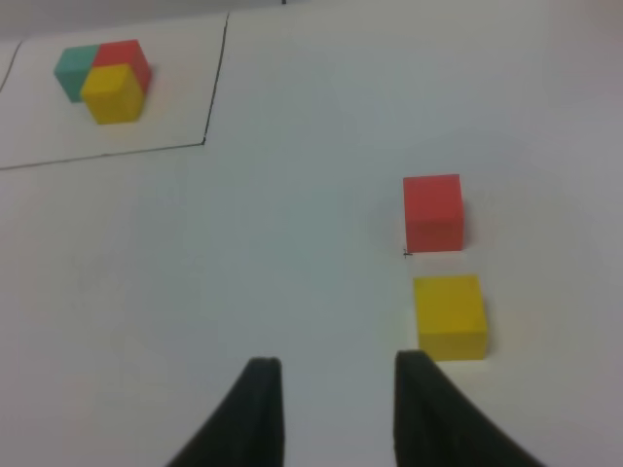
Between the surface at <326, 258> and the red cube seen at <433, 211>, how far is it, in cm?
8.9 cm
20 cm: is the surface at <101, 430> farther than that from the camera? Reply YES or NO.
YES
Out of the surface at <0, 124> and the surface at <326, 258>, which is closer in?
the surface at <326, 258>
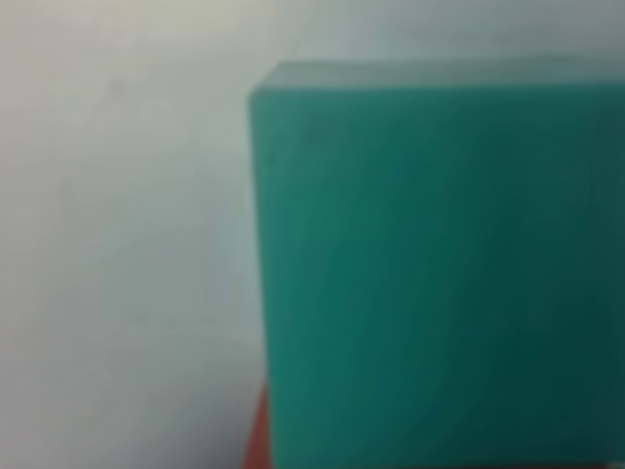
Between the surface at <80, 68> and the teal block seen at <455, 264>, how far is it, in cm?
5.7 cm
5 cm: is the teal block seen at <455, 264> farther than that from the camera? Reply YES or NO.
YES
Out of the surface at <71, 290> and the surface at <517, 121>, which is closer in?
the surface at <517, 121>
